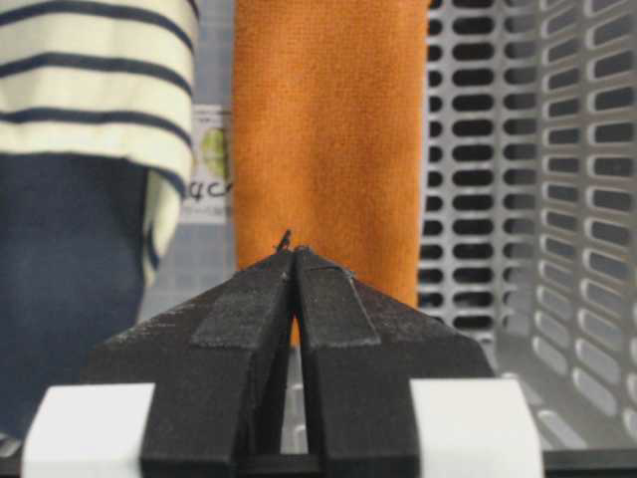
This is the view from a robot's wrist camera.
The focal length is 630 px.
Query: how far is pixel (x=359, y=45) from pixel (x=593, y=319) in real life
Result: 6.7 inches
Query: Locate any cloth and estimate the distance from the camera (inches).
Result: (x=323, y=130), 10.1 inches
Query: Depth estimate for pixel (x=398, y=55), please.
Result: 9.8 inches
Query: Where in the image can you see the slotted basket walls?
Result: (x=557, y=199)
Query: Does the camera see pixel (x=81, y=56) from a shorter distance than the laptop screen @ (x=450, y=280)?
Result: not in frame
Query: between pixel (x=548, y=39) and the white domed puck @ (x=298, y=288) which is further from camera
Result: no white domed puck in view
